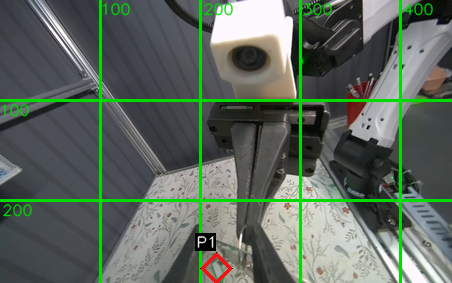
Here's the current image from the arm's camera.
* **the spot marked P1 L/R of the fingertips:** left
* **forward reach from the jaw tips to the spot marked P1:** 0.149 m
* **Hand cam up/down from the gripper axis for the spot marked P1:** down
